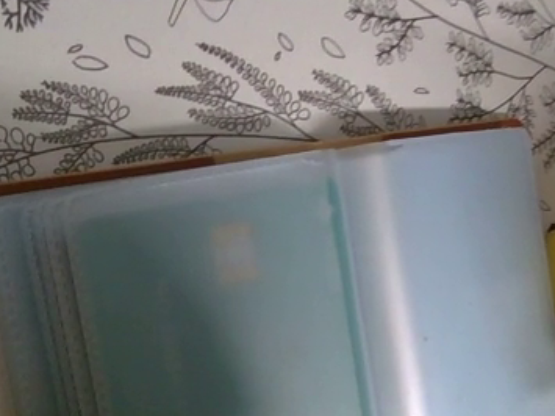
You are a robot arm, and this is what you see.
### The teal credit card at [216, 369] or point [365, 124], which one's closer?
The teal credit card at [216, 369], I think.

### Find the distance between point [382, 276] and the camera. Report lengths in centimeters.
It's 12.6 centimetres away.

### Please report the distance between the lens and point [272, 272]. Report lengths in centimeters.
Approximately 11.1 centimetres.

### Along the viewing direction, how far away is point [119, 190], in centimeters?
Its depth is about 9.8 centimetres.

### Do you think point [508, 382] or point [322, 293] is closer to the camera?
Point [322, 293] is the nearer one.

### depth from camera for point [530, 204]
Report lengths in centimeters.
That's 15.6 centimetres.

